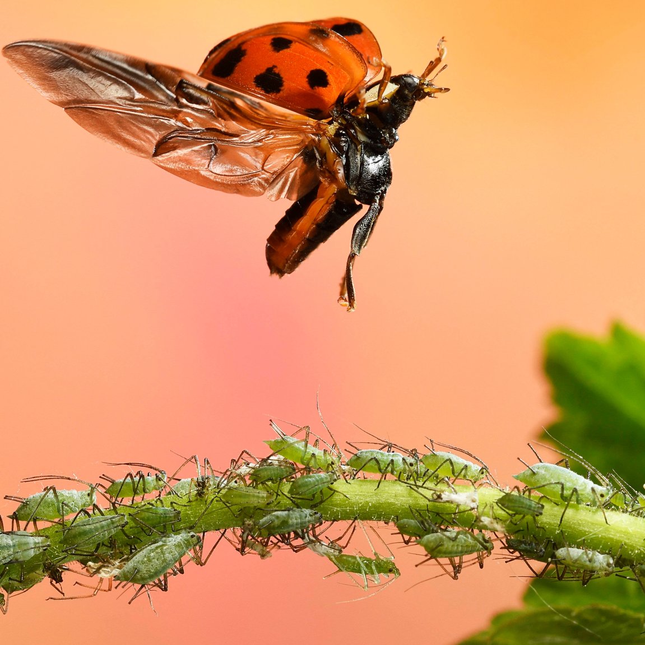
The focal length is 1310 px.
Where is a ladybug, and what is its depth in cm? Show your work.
Location: (254, 121)
Edge pixels: (3, 52), (388, 148)
Size in the image = sqrt((388 - 3)^2 + (148 - 52)^2) = 397 px
Real size ≈ 1.1 cm
Depth = focal length * real size / size in the image = 1310 * 1.1 / 397 = 3.6 cm
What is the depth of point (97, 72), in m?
0.036
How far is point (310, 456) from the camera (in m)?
0.036
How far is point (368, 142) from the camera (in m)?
0.039
